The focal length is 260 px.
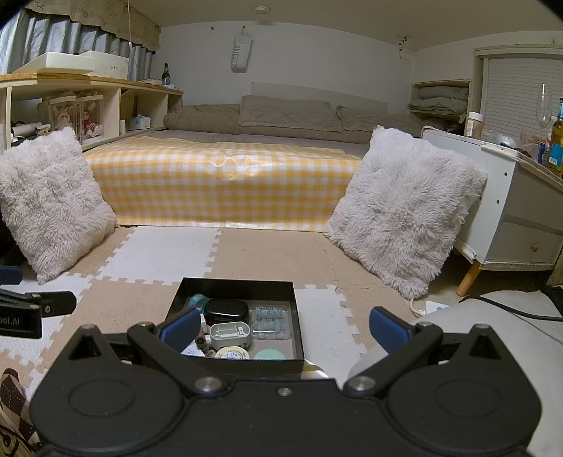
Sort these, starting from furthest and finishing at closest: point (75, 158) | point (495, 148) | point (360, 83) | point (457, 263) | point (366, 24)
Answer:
point (360, 83) → point (366, 24) → point (457, 263) → point (75, 158) → point (495, 148)

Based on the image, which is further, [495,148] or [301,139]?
[301,139]

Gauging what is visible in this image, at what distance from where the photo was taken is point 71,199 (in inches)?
19.95

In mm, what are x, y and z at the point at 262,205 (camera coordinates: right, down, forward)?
(-77, -113, 763)

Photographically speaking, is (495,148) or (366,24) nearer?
(495,148)

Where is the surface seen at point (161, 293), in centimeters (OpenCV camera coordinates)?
(-26.3, 10.3, 49.0)

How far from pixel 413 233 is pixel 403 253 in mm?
51

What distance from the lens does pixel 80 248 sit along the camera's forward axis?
533 millimetres

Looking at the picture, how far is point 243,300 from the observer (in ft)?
1.528

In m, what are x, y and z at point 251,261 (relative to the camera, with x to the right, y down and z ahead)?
(-0.090, 0.045, 0.634)

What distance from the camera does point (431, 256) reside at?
0.529 m

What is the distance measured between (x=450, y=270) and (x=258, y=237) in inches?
22.91

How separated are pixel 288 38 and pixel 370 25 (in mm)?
666

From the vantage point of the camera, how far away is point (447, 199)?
483 mm

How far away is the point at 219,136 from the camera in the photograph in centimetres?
156.2

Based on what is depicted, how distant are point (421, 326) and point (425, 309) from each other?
469 millimetres

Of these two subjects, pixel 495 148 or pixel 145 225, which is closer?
pixel 495 148

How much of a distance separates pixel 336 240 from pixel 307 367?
43.3 cm

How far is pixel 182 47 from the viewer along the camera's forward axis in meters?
1.558

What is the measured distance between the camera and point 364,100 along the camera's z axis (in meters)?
1.939

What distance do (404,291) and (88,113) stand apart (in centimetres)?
139.0

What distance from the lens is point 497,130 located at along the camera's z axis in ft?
3.595

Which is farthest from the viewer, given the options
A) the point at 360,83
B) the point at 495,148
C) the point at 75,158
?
the point at 360,83
